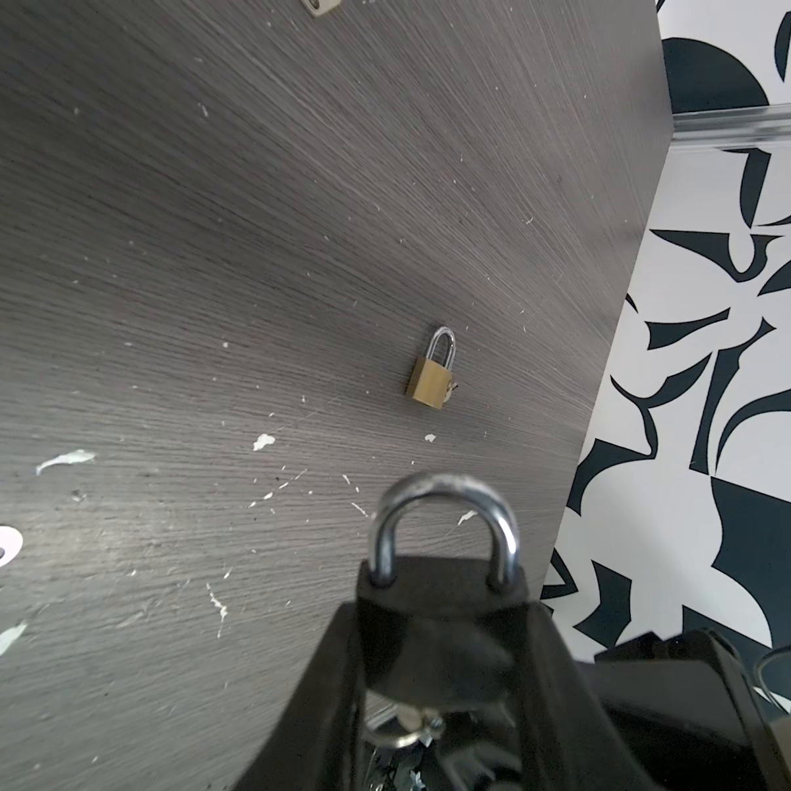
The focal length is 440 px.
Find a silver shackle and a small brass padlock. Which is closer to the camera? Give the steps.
Silver shackle: at (427, 484), depth ≈ 7.3 cm
Small brass padlock: at (431, 385), depth ≈ 30.0 cm
Compare the depths: 7.3 < 30.0
Answer: silver shackle
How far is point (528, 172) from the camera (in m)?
0.359
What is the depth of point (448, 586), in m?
0.082
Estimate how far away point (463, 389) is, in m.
0.352
